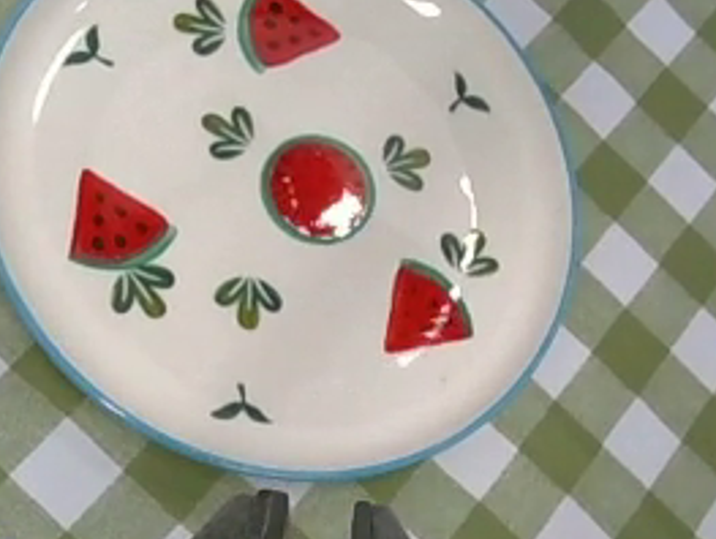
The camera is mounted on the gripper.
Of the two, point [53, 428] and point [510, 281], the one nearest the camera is point [53, 428].
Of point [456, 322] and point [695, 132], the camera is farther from point [695, 132].
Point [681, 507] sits 38.2 cm from the camera.
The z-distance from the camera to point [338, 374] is 35.2 cm.
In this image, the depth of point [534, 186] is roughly 39.5 cm.
